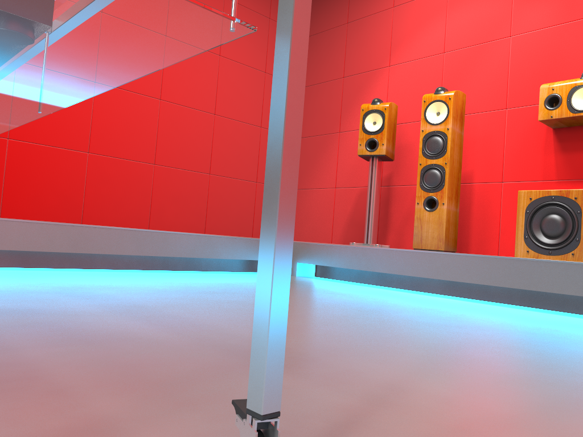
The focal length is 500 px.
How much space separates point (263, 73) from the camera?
454 centimetres

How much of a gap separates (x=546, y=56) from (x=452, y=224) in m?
1.25

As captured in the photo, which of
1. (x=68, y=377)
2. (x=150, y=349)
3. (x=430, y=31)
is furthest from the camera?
(x=430, y=31)

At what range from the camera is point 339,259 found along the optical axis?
3335 millimetres

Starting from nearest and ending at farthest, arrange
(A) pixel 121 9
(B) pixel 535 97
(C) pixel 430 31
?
(A) pixel 121 9, (B) pixel 535 97, (C) pixel 430 31

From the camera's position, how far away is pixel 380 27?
427 centimetres

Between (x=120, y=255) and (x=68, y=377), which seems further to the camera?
(x=120, y=255)

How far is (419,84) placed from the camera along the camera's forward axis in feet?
12.9

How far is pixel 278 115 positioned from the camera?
50 cm

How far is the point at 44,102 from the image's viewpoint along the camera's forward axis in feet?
3.19

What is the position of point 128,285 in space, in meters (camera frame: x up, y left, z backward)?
(-0.29, 0.71, -2.21)

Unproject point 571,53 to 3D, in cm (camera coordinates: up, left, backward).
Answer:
(103, -174, -314)

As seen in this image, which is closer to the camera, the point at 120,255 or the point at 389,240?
the point at 120,255

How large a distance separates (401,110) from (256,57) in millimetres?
1392

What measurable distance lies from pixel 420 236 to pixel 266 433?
9.13 feet

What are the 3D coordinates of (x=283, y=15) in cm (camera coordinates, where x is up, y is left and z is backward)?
(21, 1, -51)

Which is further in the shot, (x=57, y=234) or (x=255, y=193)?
(x=255, y=193)

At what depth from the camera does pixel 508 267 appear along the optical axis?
2.52 meters

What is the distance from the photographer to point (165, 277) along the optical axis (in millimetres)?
2713

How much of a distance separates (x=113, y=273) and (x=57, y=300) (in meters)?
1.11

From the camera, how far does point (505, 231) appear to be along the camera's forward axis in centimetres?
334

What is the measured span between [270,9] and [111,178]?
2187 mm

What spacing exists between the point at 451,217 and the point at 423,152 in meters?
0.44
